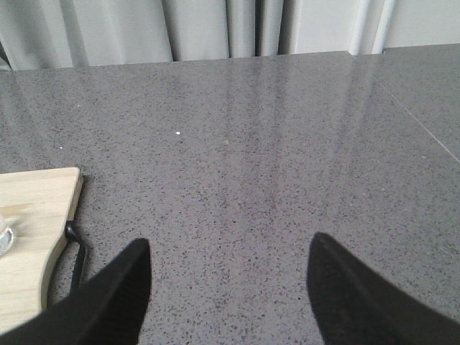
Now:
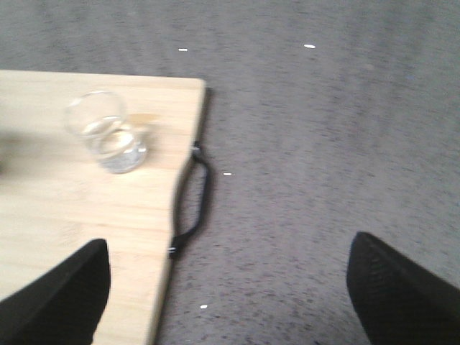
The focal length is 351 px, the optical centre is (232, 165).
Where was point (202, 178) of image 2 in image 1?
[77, 255]
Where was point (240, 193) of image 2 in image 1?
hidden
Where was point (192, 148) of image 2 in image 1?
[65, 227]
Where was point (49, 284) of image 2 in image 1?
on the gripper
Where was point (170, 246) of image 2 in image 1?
hidden
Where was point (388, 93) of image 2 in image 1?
[242, 159]
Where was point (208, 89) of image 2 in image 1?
[84, 176]
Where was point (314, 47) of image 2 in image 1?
[181, 133]
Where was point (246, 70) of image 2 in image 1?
[122, 157]
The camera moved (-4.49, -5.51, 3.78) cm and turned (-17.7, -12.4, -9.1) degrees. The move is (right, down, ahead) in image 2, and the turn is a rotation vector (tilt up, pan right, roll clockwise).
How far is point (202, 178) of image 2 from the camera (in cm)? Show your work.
Same point in image 1: (77, 255)
Lens distortion: small
With the camera's turn undone = (77, 255) rotated by (17.7, 12.4, 9.1) degrees = (161, 125)
Shift in y = 125 − 178 = -53 px
Pixels from centre = 125 − 165 = -40 px
Depth = (focal length × move down − pixels from centre × move ahead) / shift = (351 × (-5.51) − (-40) × 3.78) / (-53) = (-1934.01 − (-151.2)) / (-53) = -1782.81 / (-53) = 33.6 cm
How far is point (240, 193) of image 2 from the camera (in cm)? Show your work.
Same point in image 1: hidden, so can't triangulate
Depth by eye ≈ 31.8 cm
